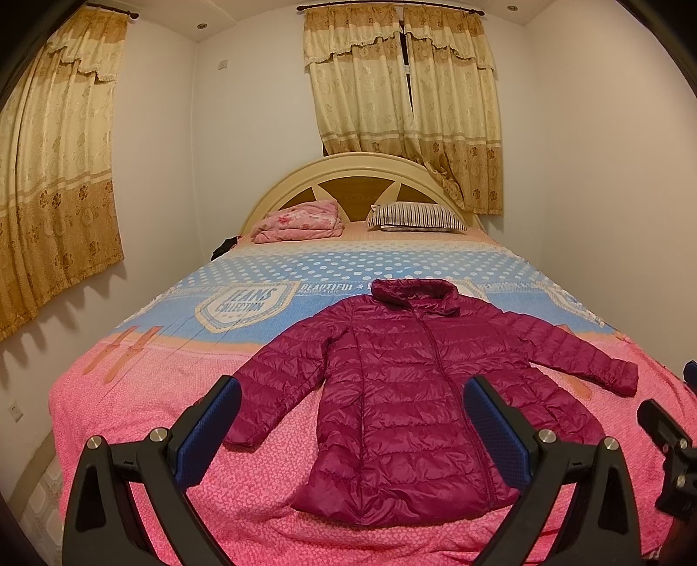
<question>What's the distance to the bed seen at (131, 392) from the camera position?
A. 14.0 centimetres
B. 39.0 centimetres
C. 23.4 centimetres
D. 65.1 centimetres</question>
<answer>B.</answer>
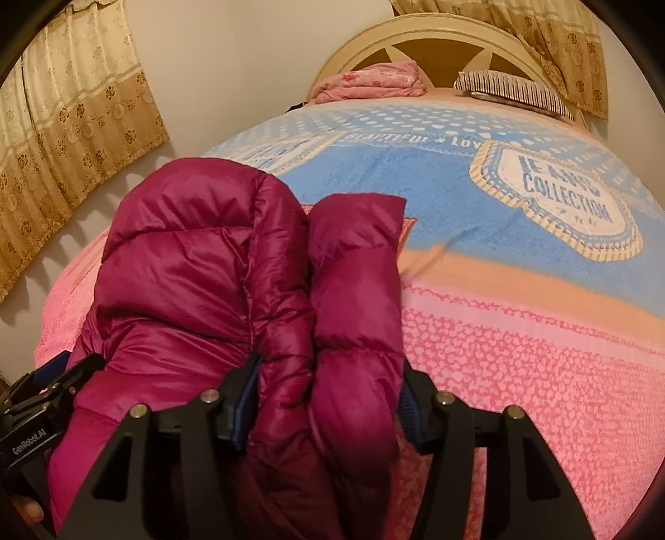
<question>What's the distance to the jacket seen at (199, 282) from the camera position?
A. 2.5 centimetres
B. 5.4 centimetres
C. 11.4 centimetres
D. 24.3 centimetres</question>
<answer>C.</answer>
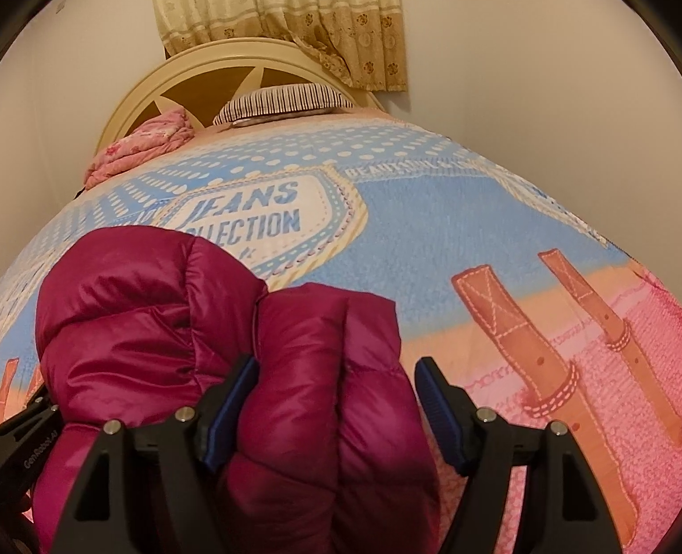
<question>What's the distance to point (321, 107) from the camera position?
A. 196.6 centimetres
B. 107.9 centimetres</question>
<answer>B.</answer>
